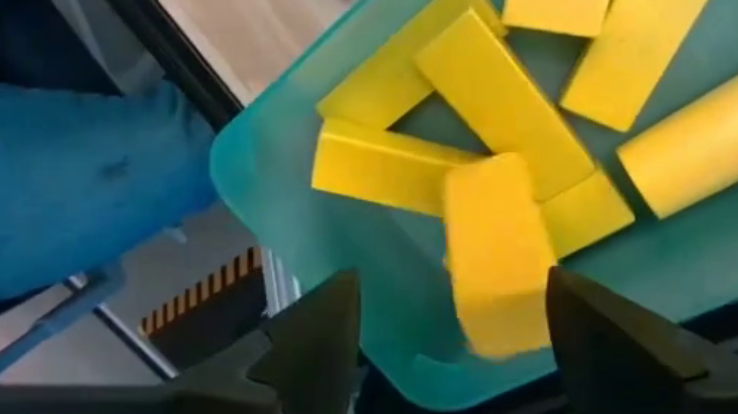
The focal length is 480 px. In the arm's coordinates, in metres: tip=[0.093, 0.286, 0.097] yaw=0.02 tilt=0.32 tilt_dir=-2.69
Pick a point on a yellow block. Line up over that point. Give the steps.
Yellow block: pixel (494, 259)
Spot straight below the gripper: (488, 196)
Error right in the picture ≈ 0.006 m
Error up in the picture ≈ -0.009 m
Picture right, in the arm's axes = (cos(yaw), sin(yaw)) = (cos(0.02), sin(0.02)) = (1.000, 0.020)
Picture up, in the arm's axes = (-sin(yaw), cos(yaw)) = (-0.020, 1.000)
Move = error right × picture right + error up × picture up = 0.006 × (1.000, 0.020) + (-0.009) × (-0.020, 1.000) = (0.006, -0.009) m
New position = tip + move = (0.093, 0.286) + (0.006, -0.009) = (0.099, 0.277) m
Length of the move = √(0.006² + (-0.009)²) = 0.011 m
Lined up before the move (within 0.02 m)? 0.011 < 0.02, so yes
